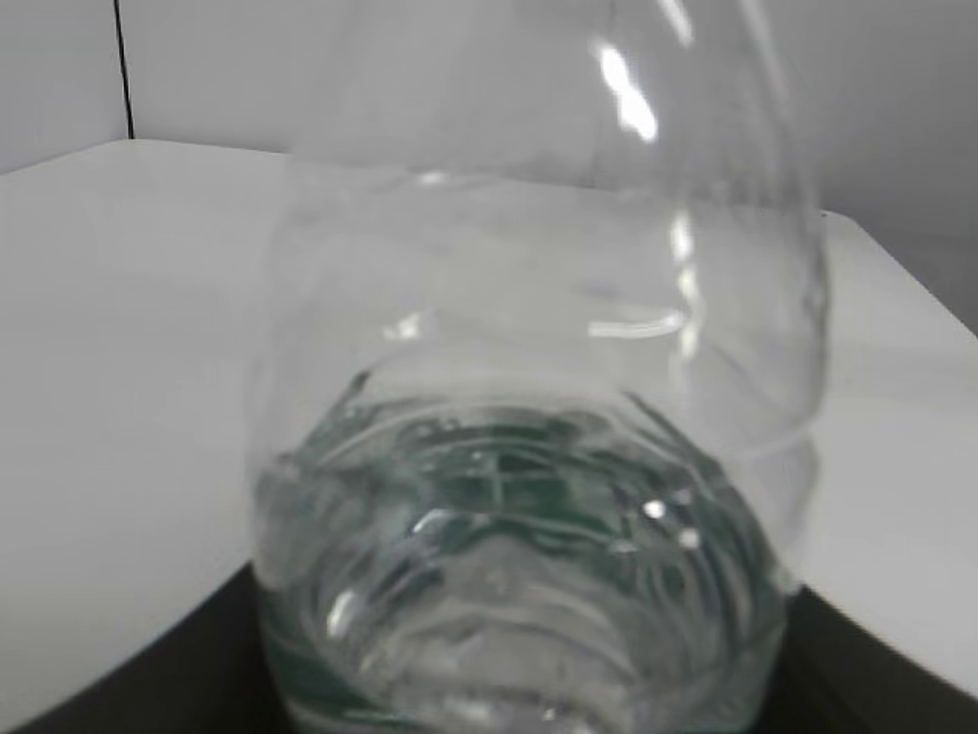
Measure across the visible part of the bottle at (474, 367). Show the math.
Physical size ≈ 23.2 cm
Edges: (260, 367), (822, 367)
Size in the image = 822 - 260 = 562 px
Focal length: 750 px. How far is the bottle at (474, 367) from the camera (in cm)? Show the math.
Distance = focal length · physical size / size in the image = 750 · 23.2 / 562 = 31.0 cm
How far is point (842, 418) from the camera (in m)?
0.287
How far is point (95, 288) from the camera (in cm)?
34.7
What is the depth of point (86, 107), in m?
0.562
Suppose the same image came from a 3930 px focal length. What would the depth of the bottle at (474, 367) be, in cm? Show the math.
Distance = focal length · physical size / size in the image = 3930 · 23.2 / 562 = 162.2 cm
